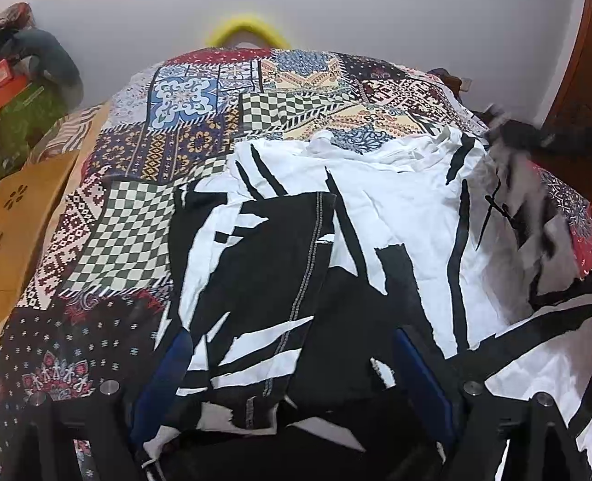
- Pick the nearer of point (207, 398) and point (248, 428).
1) point (207, 398)
2) point (248, 428)
- 2
- Kindly provide the distance between point (207, 398) and point (334, 303).
1) 67 millimetres
2) 100 millimetres
- 2
- Depth of point (334, 303) from the viewer?
1) 291 millimetres
2) 177 millimetres
3) 479 millimetres
4) 789 millimetres
- 2
- Work out how far point (165, 318) is from point (380, 119).
1) 85 millimetres
2) 326 millimetres
3) 167 millimetres
- 2
- How far does the camera sit from point (71, 297)?
1) 218 millimetres
2) 408 millimetres
3) 62 millimetres
4) 116 millimetres
- 1
- Which is more close to camera, point (380, 119) or point (165, 318)?
1) point (165, 318)
2) point (380, 119)
- 1
- For this image, determine the depth of point (367, 337).
1) 764 millimetres
2) 457 millimetres
3) 164 millimetres
4) 274 millimetres
- 3
